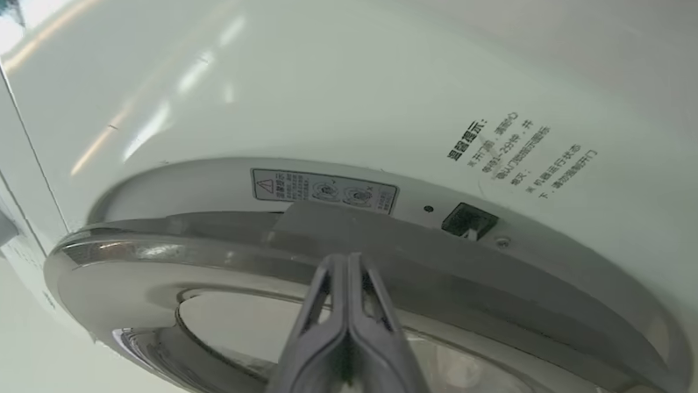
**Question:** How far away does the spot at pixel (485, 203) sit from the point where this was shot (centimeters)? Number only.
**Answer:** 15.3

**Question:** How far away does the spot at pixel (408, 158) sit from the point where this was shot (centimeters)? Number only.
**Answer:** 14.8

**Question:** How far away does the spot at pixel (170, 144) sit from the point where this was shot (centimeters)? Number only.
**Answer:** 17.2

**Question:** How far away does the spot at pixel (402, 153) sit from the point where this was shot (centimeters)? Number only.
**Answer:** 14.7

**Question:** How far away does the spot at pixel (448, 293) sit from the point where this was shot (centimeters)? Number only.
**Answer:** 12.9

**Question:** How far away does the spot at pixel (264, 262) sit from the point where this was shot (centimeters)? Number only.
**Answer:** 13.6

